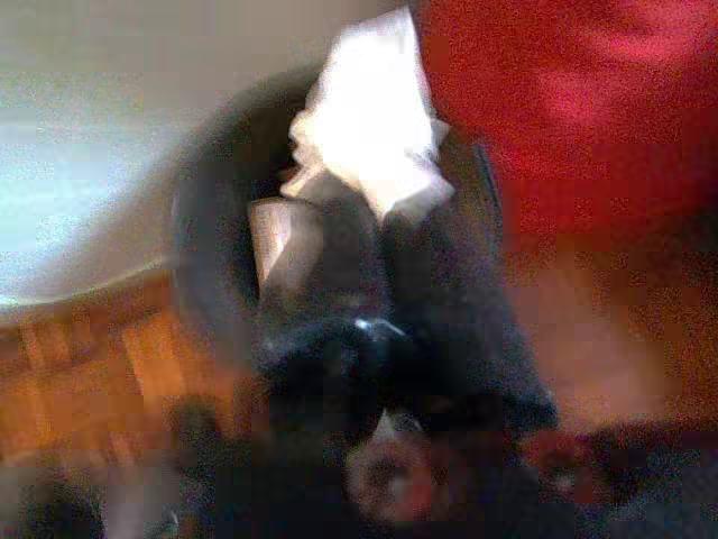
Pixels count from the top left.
- Which is more close to camera, pixel <64, 206> or pixel <226, 393>?
- Pixel <64, 206>.
- What depth would a depth sensor at the camera report for pixel <33, 389>? No need to be exact.
- 73 cm.
- Please report the distance between the lens and pixel <94, 366>. No need to be exact.
- 72 cm.
- How far off is pixel <618, 491> from whoever took this picture? No need to be exact.
- 6 cm.
